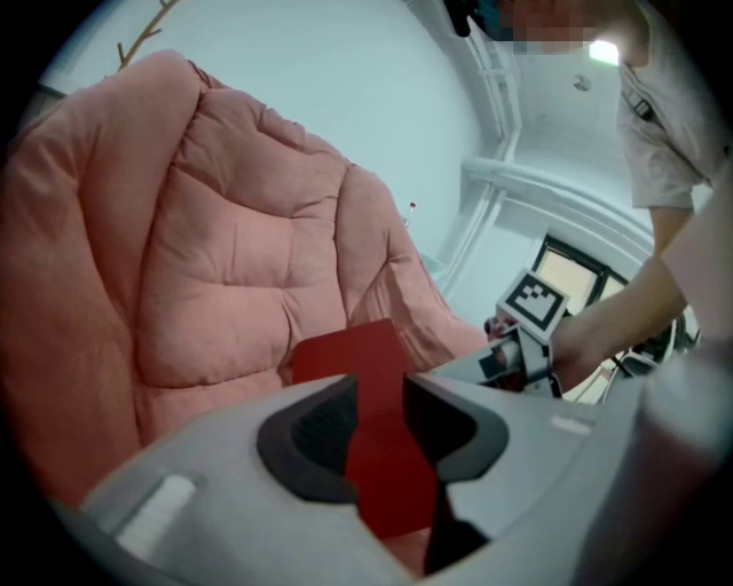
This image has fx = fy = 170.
(1) Depth of point (236,159) from the viewer? Reply in plain English.
Solution: Estimated at 202 millimeters.
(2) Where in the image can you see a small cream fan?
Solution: I can't answer that: there isn't a small cream fan in the photo.
(3) So which is further, point (265,346) or point (438,316)? Reply in plain English.
Solution: It would be point (438,316).
(4) At which pixel can you see a red cover, and how far away, in mm?
Solution: (349,356), 248 millimeters
